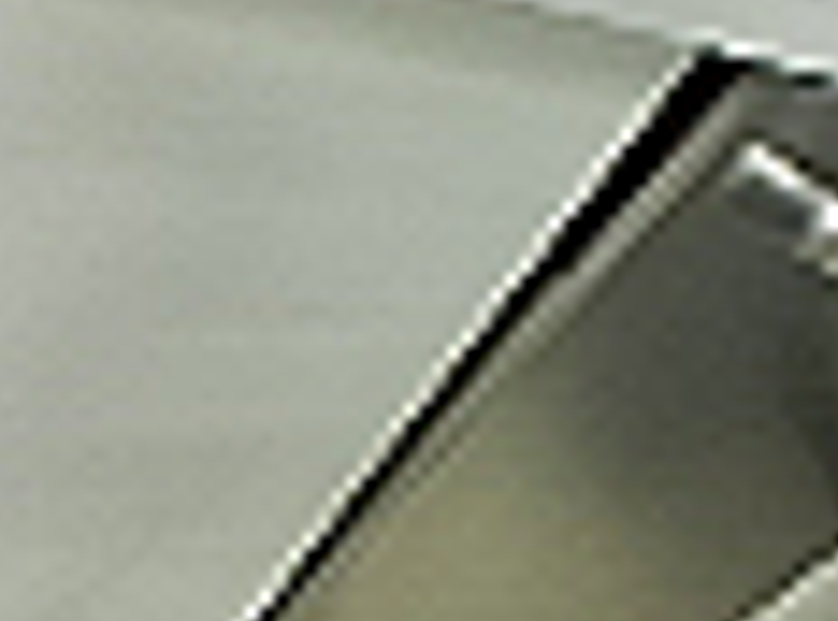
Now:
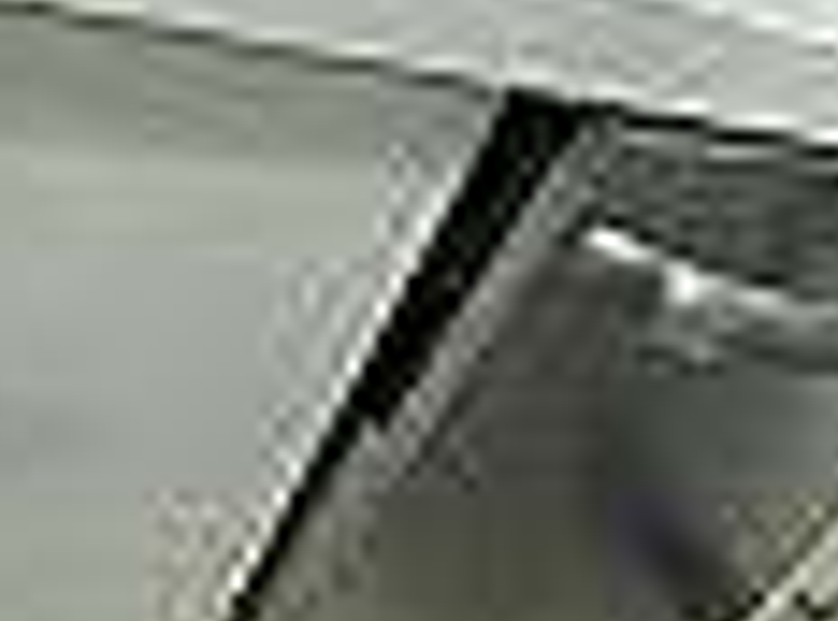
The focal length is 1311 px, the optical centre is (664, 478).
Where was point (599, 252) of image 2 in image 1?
[756, 170]
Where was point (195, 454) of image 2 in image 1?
[421, 267]
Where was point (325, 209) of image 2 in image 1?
[551, 99]
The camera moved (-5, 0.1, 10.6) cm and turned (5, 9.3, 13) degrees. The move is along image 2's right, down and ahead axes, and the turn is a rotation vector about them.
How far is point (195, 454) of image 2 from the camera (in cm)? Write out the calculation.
In image 1: (421, 267)
Lens distortion: small
With the camera's turn undone = (421, 267) rotated by (-5, -9.3, -13) degrees = (166, 462)
Disparity in x = 166 - 195 = -29 px
Pixels from centre = 166 - 664 = -498 px
Depth = (focal length * move right - pixels from centre * move ahead) / disparity = (1311 * (-5) - (-498) * 10.6) / (-29) = (-6555 - (-5278.8)) / (-29) = -1276.2 / (-29) = 44.0 cm
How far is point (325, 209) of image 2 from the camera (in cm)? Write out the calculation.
In image 1: (551, 99)
Lens distortion: small
With the camera's turn undone = (551, 99) rotated by (-5, -9.3, -13) degrees = (266, 269)
Disparity in y = 269 - 209 = 60 px
Pixels from centre = 269 - 478 = -209 px
Depth = (focal length * move down - pixels from centre * move ahead) / disparity = (1311 * 0.1 - (-209) * 10.6) / 60 = (131.1 - (-2215.4)) / 60 = 2346.5 / 60 = 39.1 cm
